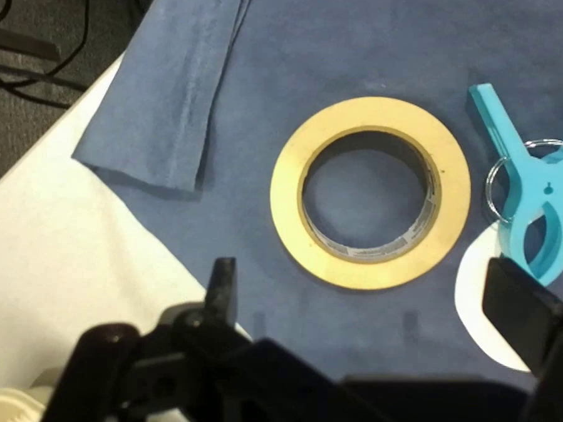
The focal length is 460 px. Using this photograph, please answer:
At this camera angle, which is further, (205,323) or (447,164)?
(447,164)

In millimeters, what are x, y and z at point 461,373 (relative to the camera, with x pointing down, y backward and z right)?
(114, -324, 126)

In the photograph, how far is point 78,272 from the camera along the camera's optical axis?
1.056 feet

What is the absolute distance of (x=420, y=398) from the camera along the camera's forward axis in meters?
0.091

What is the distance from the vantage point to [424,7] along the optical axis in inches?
10.61

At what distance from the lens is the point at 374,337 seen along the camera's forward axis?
1.056 ft

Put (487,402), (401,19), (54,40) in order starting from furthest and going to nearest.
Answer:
(54,40)
(401,19)
(487,402)

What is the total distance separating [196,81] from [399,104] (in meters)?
0.120

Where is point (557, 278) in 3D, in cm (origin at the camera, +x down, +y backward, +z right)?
(4.4, -30.1, 17.7)

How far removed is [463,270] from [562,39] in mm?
149

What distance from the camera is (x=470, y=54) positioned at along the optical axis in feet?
0.904

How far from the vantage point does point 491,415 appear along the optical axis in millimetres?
86

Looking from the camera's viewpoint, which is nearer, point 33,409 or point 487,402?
point 487,402

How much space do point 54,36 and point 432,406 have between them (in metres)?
1.124

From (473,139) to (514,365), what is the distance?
160mm

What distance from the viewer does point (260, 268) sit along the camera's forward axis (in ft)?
1.030

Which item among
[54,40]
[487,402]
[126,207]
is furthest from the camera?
[54,40]

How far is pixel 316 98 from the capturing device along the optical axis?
284 mm

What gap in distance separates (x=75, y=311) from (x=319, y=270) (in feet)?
0.591

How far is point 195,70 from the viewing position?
27.2 centimetres

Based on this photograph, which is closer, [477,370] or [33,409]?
[33,409]

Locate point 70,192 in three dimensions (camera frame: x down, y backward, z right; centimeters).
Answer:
(-1.3, -30.8, -14.3)

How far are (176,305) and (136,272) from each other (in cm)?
3.7
